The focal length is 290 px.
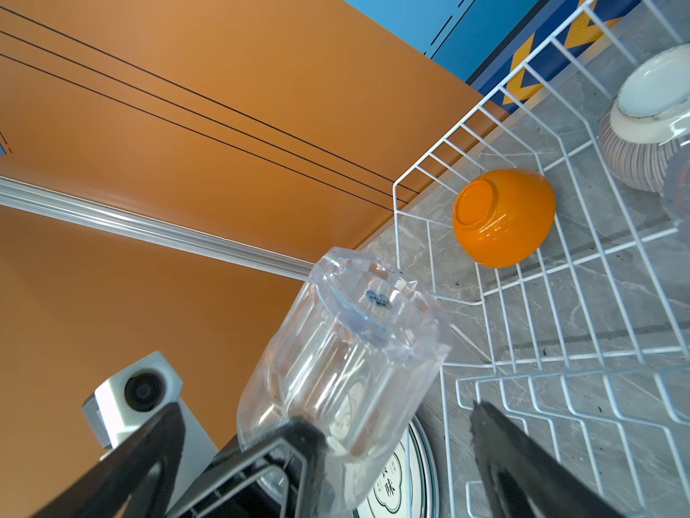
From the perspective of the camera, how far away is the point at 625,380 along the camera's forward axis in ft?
0.878

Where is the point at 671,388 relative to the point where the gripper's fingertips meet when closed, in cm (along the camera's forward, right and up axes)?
(14.9, 25.9, -4.5)

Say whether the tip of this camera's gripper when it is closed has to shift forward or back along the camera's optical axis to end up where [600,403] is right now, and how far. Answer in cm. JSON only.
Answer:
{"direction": "forward", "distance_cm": 18.3}

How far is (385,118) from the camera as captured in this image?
18.46 inches

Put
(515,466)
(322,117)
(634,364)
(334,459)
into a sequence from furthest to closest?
(322,117) > (634,364) > (334,459) > (515,466)

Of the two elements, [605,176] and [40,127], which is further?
[40,127]

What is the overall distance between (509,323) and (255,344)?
0.594m

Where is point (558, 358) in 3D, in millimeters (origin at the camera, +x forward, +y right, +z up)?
(306, 211, -92)

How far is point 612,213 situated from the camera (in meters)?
0.302

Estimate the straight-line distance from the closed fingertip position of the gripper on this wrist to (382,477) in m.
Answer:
0.444

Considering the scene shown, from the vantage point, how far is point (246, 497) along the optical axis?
14.1 centimetres

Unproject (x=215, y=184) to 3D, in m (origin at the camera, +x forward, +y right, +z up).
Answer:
(0.596, -0.276, 0.149)

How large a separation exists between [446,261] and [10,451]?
812mm

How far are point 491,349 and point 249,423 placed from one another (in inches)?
12.99

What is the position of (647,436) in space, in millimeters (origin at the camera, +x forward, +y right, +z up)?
(249, 238, -130)

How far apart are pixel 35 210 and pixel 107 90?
0.411m

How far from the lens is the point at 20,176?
0.576m

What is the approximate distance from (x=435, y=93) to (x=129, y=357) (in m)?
0.763

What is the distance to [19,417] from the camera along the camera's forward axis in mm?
497

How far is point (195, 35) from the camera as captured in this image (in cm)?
36.0

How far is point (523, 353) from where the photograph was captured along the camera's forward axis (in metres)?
0.344

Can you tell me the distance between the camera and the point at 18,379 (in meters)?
0.513

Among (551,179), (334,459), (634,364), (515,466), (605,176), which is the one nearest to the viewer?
(515,466)

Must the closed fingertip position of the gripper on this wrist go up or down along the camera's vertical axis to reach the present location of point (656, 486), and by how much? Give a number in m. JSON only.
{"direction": "down", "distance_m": 0.112}

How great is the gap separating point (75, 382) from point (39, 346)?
0.097 meters

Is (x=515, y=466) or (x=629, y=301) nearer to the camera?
(x=515, y=466)

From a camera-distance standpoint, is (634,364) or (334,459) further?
(634,364)
